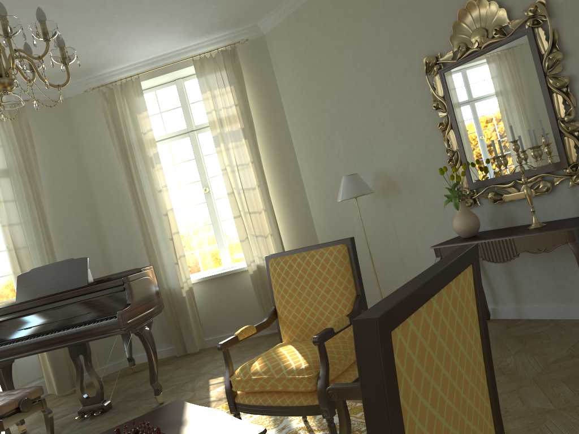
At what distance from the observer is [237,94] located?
5889 mm

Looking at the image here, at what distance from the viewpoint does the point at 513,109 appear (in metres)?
3.81

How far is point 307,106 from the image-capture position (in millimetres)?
5665

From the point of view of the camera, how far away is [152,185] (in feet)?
19.9

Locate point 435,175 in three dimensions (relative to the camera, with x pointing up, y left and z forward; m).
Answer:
(0.38, -1.31, 4.53)

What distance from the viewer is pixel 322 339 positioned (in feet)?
7.92

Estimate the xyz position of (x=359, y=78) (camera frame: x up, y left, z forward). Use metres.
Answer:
(1.38, -0.70, 4.99)

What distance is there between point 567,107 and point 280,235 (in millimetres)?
3301

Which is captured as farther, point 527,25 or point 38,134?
point 38,134

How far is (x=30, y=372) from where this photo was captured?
578 cm

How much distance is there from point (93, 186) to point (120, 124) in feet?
2.91

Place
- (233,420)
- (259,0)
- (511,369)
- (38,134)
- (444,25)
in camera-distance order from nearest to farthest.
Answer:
(233,420), (511,369), (444,25), (259,0), (38,134)

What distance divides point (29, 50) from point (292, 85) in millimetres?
3492

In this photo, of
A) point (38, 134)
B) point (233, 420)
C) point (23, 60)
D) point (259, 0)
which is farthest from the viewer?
point (38, 134)

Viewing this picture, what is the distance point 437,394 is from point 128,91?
5845 mm

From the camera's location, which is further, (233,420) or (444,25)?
(444,25)

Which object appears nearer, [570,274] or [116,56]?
[570,274]

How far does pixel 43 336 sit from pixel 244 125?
3084 millimetres

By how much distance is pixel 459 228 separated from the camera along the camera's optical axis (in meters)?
4.00

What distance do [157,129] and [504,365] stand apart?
5000mm

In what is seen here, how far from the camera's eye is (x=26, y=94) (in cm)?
607

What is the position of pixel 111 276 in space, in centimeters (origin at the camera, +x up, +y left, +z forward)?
(-56, 168, 471)

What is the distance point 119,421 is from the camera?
4.21m
